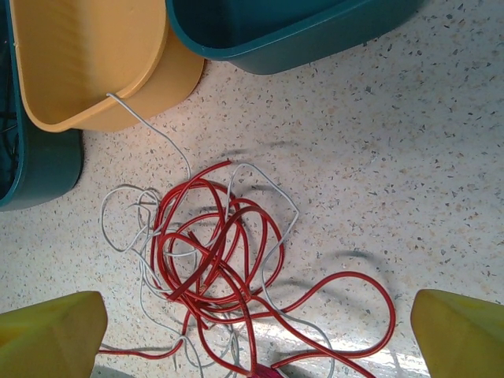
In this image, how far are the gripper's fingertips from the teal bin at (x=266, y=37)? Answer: 5.3 inches
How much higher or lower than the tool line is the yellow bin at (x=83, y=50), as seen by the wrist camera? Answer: up: 2.5 inches
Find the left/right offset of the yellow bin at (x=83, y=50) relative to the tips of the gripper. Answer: left: 7.0 inches
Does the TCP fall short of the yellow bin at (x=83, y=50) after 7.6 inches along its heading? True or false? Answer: true
